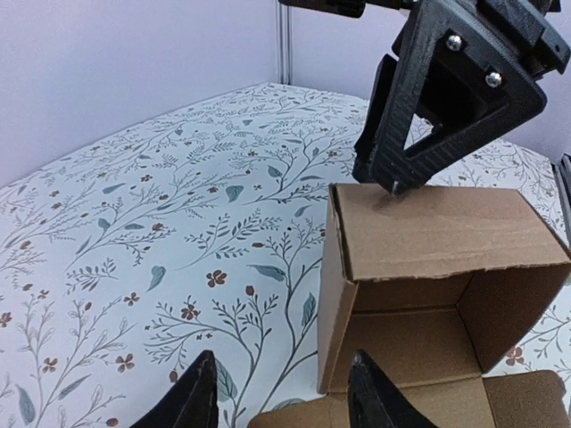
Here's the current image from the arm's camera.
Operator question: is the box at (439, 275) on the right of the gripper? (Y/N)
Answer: Y
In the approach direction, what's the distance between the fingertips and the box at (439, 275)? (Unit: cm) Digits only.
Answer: 1.2
